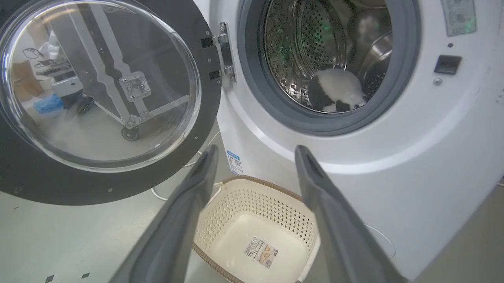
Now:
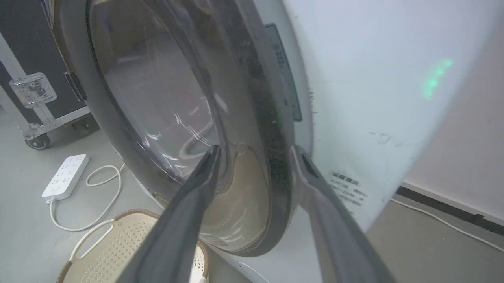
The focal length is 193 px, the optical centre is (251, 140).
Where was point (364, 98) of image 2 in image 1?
out of view
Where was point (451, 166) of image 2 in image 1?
out of view
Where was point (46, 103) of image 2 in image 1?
[143, 98]
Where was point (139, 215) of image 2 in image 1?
[241, 181]
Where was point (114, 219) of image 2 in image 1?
[222, 182]
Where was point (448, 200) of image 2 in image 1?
out of view
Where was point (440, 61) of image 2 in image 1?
out of view
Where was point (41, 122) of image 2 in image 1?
[138, 114]
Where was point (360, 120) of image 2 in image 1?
out of view
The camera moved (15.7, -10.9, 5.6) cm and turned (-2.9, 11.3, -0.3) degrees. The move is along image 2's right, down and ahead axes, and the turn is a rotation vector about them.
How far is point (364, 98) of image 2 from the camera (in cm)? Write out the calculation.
Match in image 1: out of view, so can't triangulate
Depth: about 11.3 cm
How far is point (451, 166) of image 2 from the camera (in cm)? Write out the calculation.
Match in image 1: out of view, so can't triangulate
Depth: about 54.6 cm
